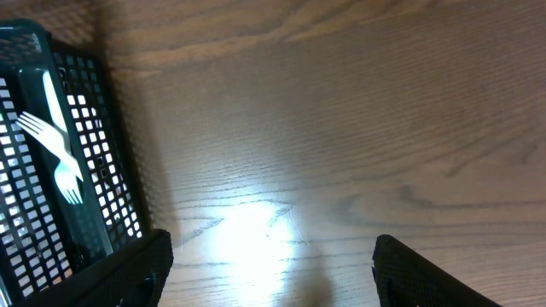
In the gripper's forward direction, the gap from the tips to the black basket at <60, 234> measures 188mm.
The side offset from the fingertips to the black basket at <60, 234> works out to 257mm left.
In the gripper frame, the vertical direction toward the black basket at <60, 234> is down.
